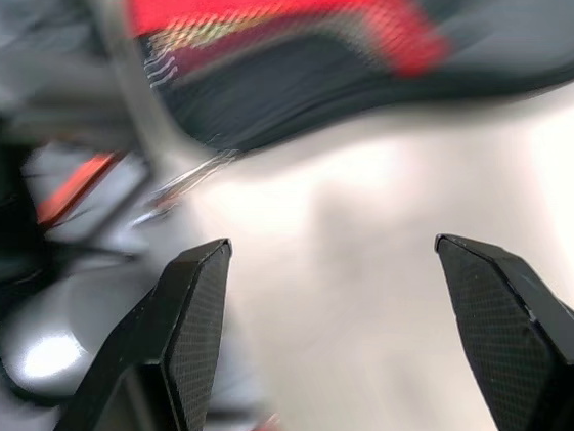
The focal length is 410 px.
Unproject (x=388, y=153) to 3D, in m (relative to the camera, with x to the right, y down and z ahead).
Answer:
(0.045, -0.028, 0.180)

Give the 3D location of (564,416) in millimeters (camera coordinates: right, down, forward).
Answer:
(43, 31, 62)

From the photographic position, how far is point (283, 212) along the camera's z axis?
181 millimetres

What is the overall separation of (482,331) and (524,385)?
0.050 feet

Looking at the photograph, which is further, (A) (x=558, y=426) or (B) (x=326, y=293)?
(B) (x=326, y=293)

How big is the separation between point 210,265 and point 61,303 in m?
0.30

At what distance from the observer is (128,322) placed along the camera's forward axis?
0.223ft

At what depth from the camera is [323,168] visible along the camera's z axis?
0.18 m

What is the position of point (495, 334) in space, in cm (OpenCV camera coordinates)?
(4.0, 2.3, 7.5)

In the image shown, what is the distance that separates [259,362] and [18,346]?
0.24 m

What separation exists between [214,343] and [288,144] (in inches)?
4.52

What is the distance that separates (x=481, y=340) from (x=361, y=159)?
111 mm

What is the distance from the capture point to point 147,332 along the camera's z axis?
65 millimetres

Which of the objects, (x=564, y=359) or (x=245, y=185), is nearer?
(x=564, y=359)

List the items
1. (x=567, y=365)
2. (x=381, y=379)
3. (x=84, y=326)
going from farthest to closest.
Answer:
(x=84, y=326) > (x=381, y=379) > (x=567, y=365)

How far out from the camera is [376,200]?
176 millimetres

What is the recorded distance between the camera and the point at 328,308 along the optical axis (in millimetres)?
170

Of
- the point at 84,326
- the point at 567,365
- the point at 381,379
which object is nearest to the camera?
the point at 567,365

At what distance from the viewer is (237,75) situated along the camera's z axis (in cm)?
18.4

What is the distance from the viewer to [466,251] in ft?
0.29

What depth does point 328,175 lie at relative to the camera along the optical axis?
18.0 centimetres

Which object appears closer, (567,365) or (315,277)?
(567,365)

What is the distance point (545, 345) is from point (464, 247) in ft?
0.10
